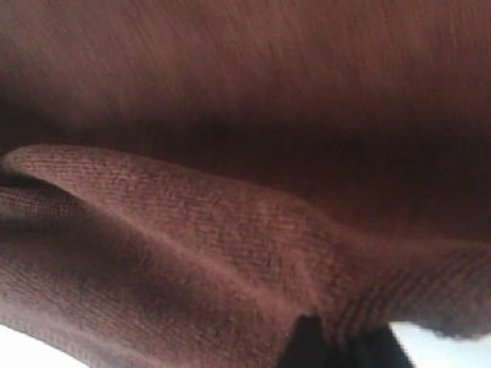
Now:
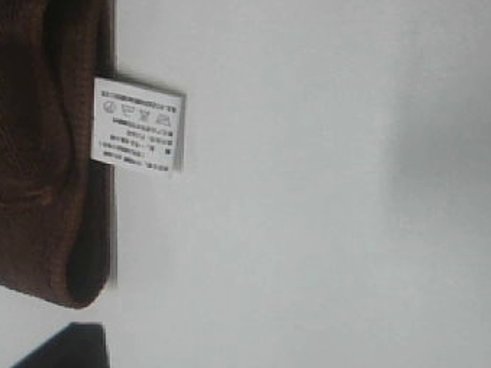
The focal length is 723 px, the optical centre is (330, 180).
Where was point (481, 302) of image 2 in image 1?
out of view
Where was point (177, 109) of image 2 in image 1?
out of view
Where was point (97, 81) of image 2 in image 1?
out of view
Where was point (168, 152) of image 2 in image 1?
out of view
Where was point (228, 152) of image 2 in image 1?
out of view
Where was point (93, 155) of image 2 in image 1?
out of view
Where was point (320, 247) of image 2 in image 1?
out of view
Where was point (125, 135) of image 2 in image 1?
out of view
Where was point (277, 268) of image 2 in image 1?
out of view
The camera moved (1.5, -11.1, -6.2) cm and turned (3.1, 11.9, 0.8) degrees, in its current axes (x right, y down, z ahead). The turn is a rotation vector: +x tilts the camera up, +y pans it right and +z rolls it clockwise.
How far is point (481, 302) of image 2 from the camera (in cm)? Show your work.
In image 1: out of view, so can't triangulate
Depth by eye ≈ 18.4 cm
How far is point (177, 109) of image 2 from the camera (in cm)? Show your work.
In image 1: out of view, so can't triangulate
Depth by eye ≈ 20.8 cm
